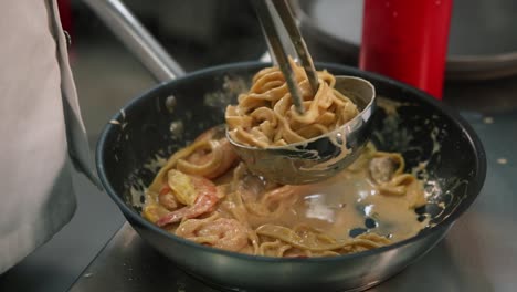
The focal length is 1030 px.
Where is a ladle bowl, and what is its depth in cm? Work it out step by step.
Position in the image: (317, 147)
Edge pixels: (263, 176), (375, 108)
Apparent span = √((375 − 263)² + (176 − 108)²) = 131 px
Actual span ≈ 9.2 cm
Distance from the camera = focal length × actual span / apparent span = 1030 × 9.2 / 131 = 72.3 cm
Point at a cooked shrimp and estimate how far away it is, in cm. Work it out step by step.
Position in the image: (215, 232)
Edge pixels: (178, 228), (246, 237)
Apparent span = √((246 − 178)² + (237 − 228)²) = 69 px
Actual span ≈ 4.8 cm
Distance from the camera = focal length × actual span / apparent span = 1030 × 4.8 / 69 = 71.7 cm
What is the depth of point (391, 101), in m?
0.825
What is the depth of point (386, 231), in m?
0.748
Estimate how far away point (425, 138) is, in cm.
81.3
